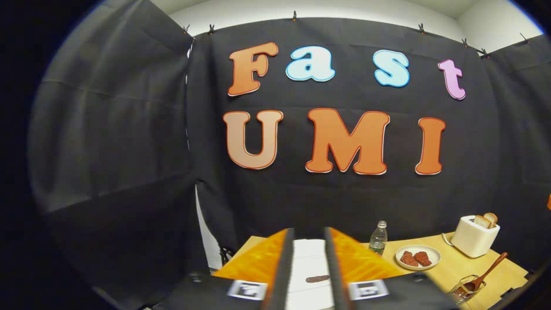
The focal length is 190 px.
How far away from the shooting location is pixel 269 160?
863 millimetres

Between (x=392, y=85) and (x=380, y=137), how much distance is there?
28.9 cm

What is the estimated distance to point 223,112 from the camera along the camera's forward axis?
3.010 ft

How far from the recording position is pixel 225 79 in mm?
894

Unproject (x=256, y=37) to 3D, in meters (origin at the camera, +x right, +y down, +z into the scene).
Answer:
(-0.134, -0.728, 0.836)

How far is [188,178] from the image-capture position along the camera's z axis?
937mm

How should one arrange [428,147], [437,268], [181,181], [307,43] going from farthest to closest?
[181,181] > [307,43] > [428,147] > [437,268]

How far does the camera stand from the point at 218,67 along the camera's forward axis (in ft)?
2.96

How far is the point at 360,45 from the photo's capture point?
2.307ft

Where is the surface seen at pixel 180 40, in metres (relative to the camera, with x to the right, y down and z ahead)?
(-0.610, -0.756, 0.812)

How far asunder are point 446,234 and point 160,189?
4.671ft

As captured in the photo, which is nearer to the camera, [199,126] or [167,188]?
[167,188]

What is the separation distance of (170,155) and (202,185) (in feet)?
0.89

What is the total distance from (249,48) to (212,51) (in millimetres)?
250

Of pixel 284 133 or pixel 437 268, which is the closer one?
pixel 437 268

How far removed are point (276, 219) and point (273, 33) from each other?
3.651ft

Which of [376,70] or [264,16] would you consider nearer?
[376,70]

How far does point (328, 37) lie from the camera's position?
2.440 feet

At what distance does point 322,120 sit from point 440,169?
0.64 m

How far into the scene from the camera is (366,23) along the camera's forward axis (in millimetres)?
678

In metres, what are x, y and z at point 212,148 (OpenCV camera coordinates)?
(-0.338, -0.040, 0.966)

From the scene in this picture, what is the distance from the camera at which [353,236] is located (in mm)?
770

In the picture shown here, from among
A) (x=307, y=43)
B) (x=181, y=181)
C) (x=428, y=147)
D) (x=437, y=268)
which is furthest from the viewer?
(x=181, y=181)
